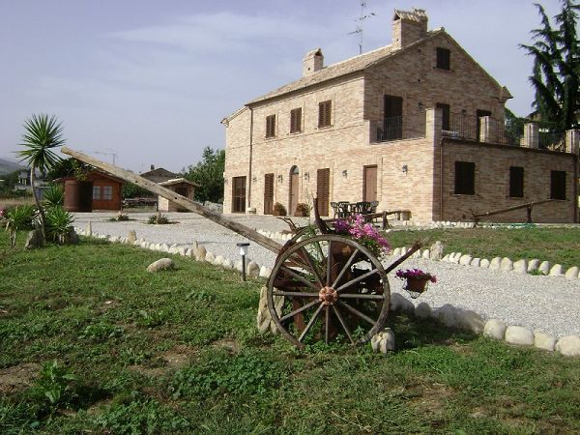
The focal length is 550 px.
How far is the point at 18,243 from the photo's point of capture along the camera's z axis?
43.6ft

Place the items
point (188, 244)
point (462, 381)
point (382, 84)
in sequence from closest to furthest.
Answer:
point (462, 381) → point (188, 244) → point (382, 84)

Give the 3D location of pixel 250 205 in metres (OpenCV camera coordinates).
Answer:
(-2.36, -0.73, 32.94)

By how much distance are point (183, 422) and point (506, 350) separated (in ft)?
9.56

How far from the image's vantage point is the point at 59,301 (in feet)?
21.2

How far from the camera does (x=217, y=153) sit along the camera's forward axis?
214ft

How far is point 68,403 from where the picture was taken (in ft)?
12.7

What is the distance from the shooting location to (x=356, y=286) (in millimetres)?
4969

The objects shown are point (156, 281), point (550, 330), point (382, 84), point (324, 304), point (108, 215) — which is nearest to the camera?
point (324, 304)

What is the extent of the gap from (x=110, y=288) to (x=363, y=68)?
19.8 meters

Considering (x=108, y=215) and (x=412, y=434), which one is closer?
(x=412, y=434)

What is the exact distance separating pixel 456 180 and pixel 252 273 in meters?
15.4

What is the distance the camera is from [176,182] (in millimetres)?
43031

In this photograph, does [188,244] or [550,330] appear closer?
[550,330]

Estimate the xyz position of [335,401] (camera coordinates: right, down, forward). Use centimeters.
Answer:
(32, 128, 379)

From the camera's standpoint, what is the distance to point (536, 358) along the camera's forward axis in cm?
466

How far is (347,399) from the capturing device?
3.81 meters

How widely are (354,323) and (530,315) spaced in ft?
9.09

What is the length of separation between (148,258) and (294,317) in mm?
5835

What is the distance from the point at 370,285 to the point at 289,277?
76cm

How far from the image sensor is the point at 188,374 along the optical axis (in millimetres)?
4285

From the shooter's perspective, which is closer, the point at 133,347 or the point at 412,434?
the point at 412,434

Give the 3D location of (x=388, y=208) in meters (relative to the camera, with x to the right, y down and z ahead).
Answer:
(4.15, -0.39, 23.12)
